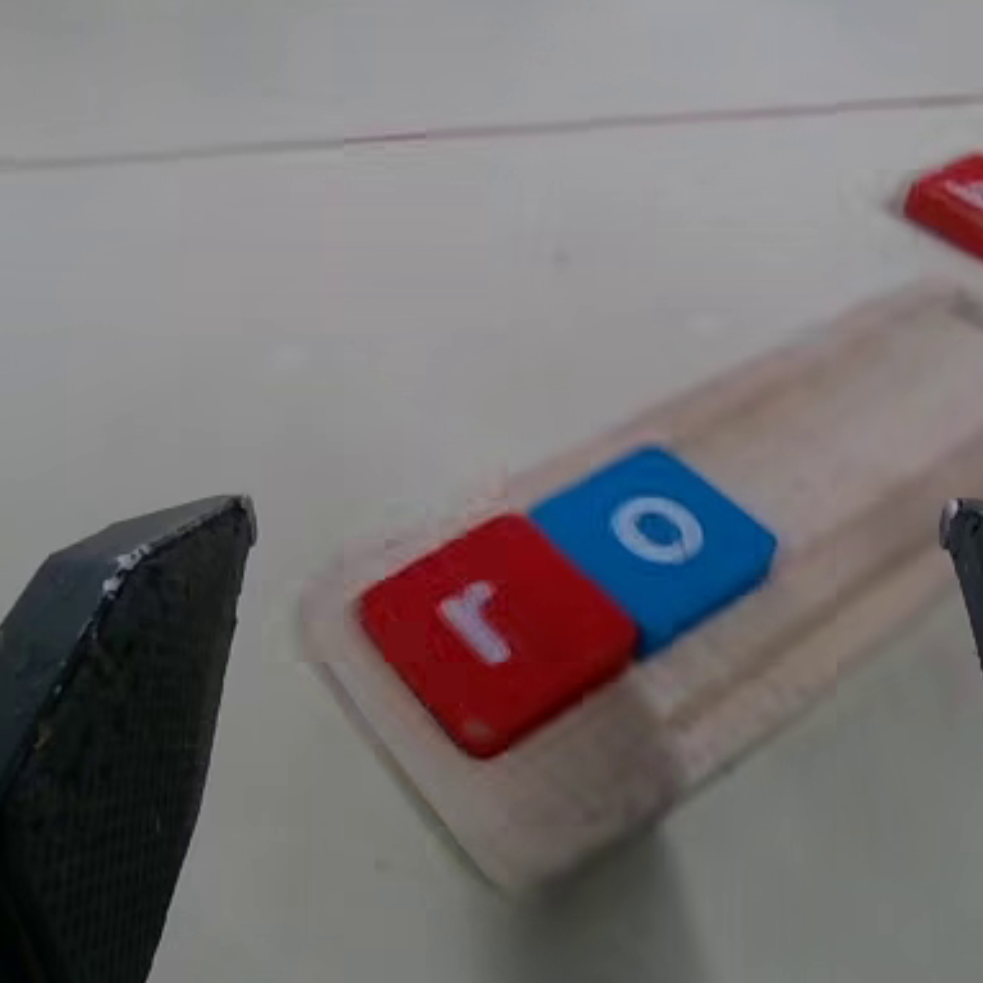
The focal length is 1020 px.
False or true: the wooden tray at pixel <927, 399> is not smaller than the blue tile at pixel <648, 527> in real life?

true

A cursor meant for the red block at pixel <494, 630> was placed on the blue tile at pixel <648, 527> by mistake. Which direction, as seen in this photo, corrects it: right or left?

left

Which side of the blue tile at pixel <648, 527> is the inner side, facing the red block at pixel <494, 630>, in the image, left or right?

left

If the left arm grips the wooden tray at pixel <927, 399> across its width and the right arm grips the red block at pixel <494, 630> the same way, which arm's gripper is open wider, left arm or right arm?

left arm

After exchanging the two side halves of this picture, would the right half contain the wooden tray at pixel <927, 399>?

no

